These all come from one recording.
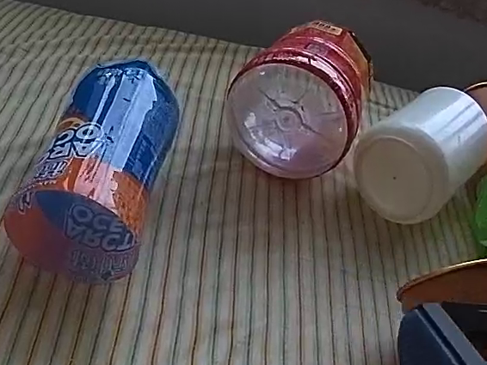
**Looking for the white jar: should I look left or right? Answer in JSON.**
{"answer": "right"}

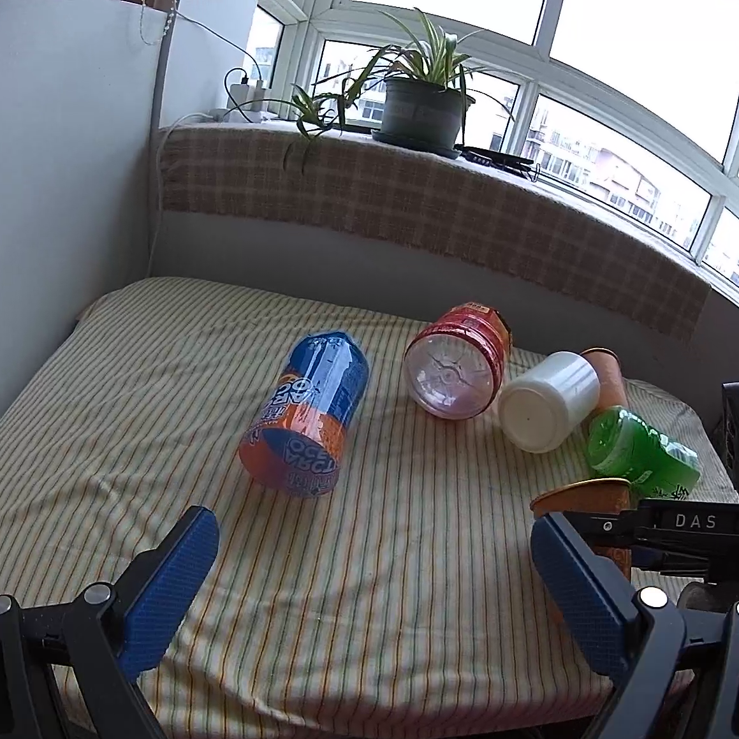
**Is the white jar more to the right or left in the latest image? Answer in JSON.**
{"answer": "right"}

